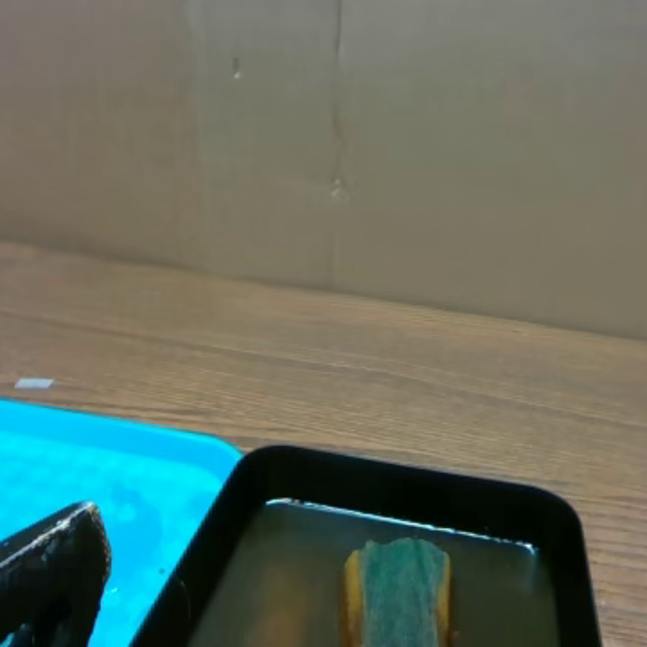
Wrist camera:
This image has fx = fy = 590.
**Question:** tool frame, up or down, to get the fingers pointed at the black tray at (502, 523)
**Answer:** Go down.

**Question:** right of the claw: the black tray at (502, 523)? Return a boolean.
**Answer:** True

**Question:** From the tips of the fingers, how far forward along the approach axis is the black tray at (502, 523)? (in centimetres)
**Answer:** It's 18.1 centimetres.

